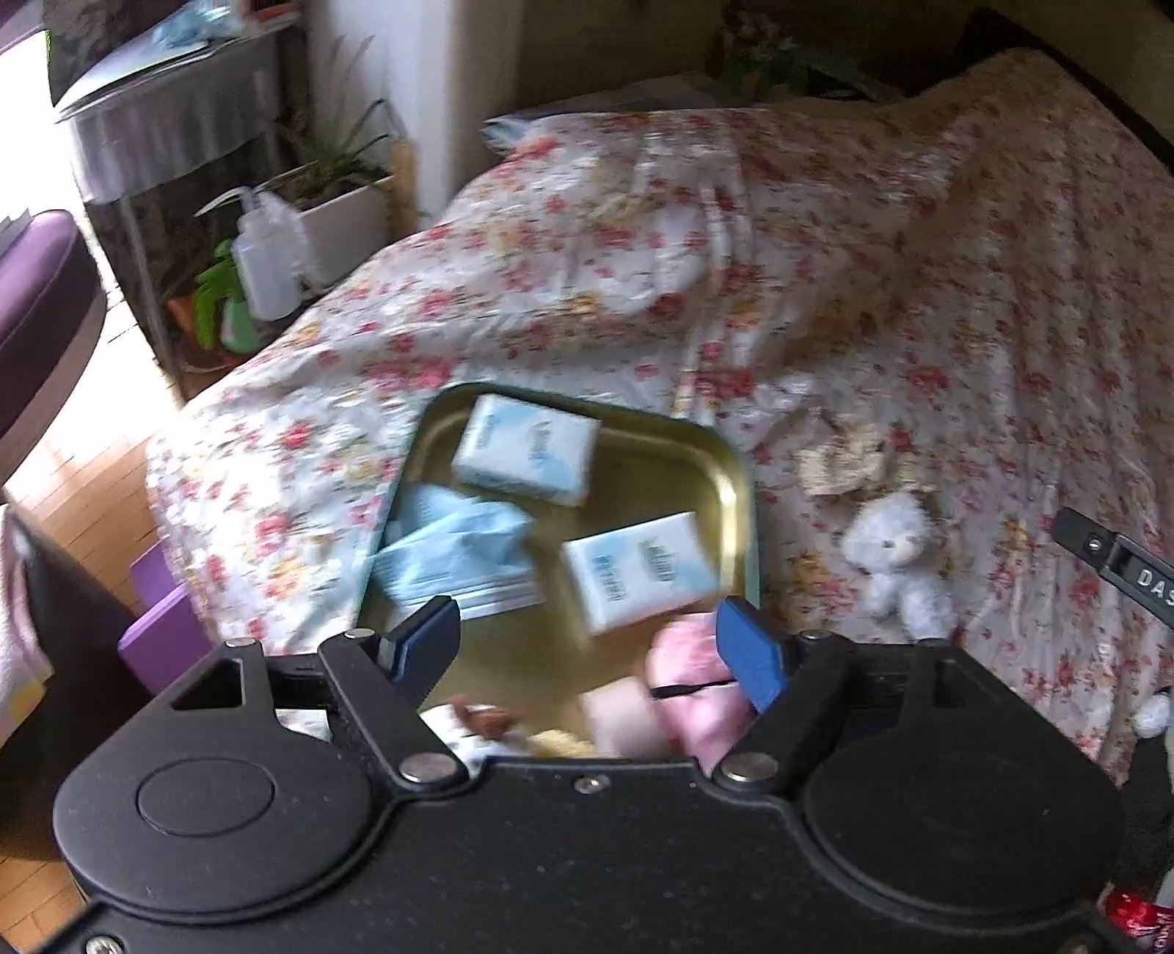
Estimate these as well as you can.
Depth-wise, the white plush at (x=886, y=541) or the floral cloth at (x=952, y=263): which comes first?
white plush
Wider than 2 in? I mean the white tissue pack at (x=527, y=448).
Yes.
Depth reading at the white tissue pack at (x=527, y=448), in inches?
11.7
